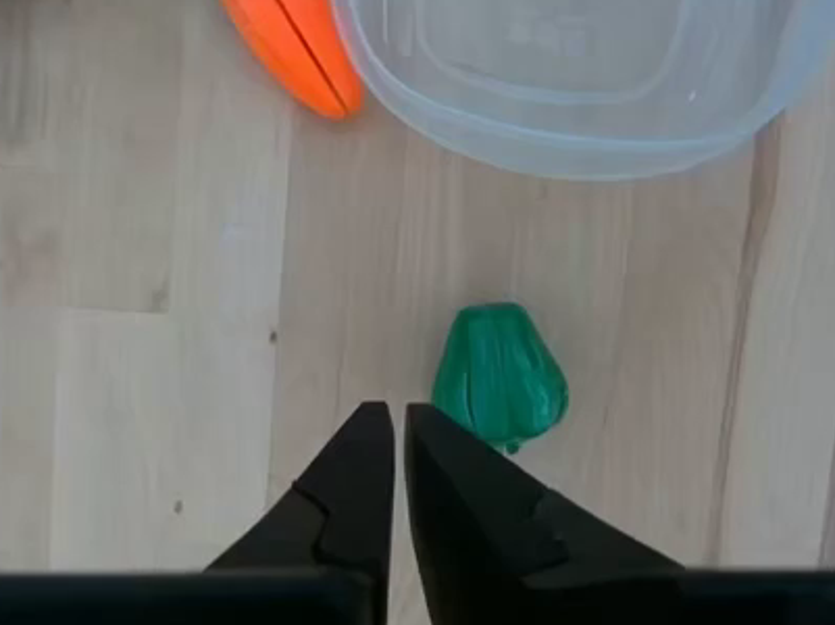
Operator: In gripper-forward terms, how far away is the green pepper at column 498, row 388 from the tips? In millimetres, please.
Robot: 128 mm
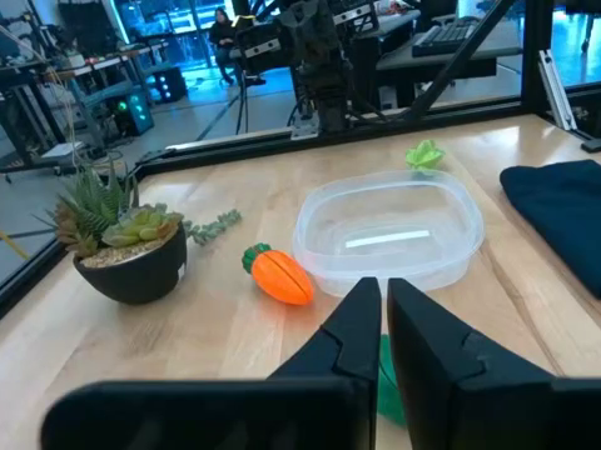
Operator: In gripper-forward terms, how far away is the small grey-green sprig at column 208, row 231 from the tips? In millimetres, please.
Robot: 371 mm
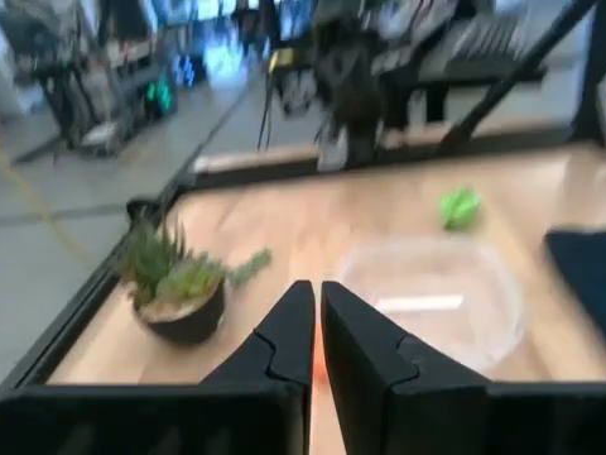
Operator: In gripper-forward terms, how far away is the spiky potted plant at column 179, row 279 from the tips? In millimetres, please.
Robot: 291 mm
